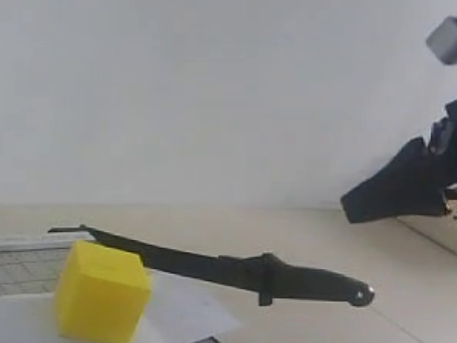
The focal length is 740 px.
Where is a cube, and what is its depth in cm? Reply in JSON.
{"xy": [105, 283], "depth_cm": 59.2}
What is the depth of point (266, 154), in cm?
115.2
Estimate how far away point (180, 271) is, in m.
0.72
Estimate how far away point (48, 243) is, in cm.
74.1
